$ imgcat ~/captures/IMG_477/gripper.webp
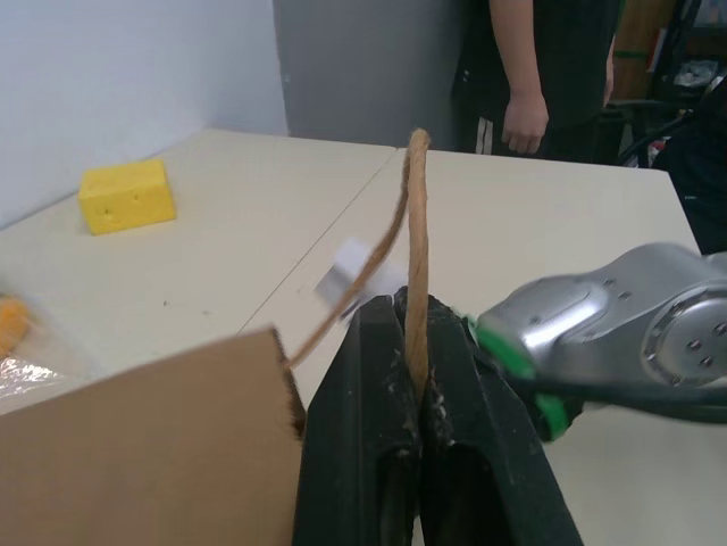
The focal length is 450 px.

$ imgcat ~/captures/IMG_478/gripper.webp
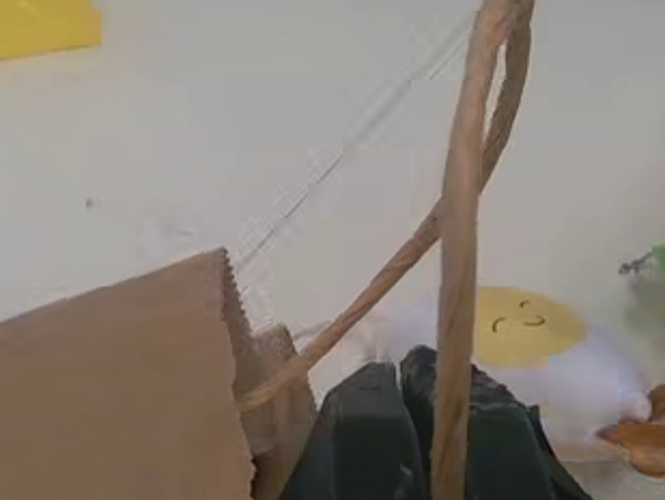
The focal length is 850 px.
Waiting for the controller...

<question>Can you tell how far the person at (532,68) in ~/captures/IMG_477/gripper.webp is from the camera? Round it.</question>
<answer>82 cm</answer>
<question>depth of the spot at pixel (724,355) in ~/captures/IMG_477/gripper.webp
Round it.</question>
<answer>19 cm</answer>
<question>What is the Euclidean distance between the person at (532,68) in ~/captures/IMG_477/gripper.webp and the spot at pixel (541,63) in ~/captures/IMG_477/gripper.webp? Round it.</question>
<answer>8 cm</answer>
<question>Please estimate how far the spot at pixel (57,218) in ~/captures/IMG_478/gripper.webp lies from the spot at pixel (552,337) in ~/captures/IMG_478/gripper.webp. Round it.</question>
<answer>23 cm</answer>
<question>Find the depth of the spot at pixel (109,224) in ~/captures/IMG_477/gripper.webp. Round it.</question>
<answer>52 cm</answer>
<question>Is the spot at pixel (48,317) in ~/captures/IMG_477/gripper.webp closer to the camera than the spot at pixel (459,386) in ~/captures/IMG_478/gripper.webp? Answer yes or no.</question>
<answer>no</answer>
